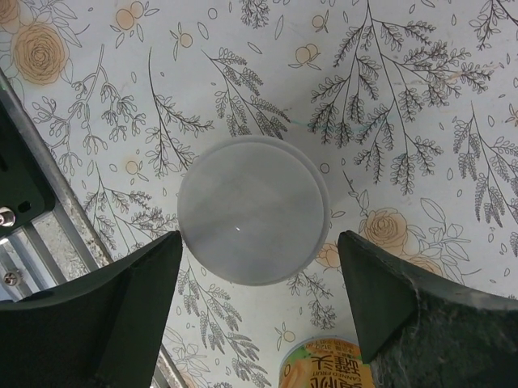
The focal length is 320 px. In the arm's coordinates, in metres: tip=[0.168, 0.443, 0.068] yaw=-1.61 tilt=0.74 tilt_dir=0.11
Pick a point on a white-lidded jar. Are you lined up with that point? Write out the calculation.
White-lidded jar: at (252, 208)
Where the gripper would land, going straight down: (260, 237)
Gap right in the picture ≈ -0.002 m
Gap up in the picture ≈ 0.016 m
Picture right, in the arm's axes = (cos(yaw), sin(yaw)) = (cos(-1.61), sin(-1.61)) = (-0.039, -0.999)
Picture up, in the arm's axes = (-sin(yaw), cos(yaw)) = (0.999, -0.039)
Move = gap right · picture right + gap up · picture up = -0.002 · (-0.039, -0.999) + 0.016 · (0.999, -0.039) = (0.016, 0.001) m
New position = tip + move = (0.168, 0.443) + (0.016, 0.001) = (0.184, 0.444) m
Distance to move = √(0.016² + 0.001²) = 0.016 m
Lined up (within 0.02 m)? 0.016 < 0.02, so yes
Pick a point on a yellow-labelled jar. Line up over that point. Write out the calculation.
Yellow-labelled jar: at (328, 368)
Where the gripper would land, going straight down: (260, 237)
Gap right in the picture ≈ 0.035 m
Gap up in the picture ≈ -0.088 m
Picture right, in the arm's axes = (cos(yaw), sin(yaw)) = (cos(-1.61), sin(-1.61)) = (-0.039, -0.999)
Picture up, in the arm's axes = (-sin(yaw), cos(yaw)) = (0.999, -0.039)
Move = gap right · picture right + gap up · picture up = 0.035 · (-0.039, -0.999) + (-0.088) · (0.999, -0.039) = (-0.089, -0.032) m
New position = tip + move = (0.168, 0.443) + (-0.089, -0.032) = (0.079, 0.411) m
Distance to move = √((-0.089)² + (-0.032)²) = 0.095 m
Lined up before moving (within 0.02 m)? 0.095 ≥ 0.02, so no
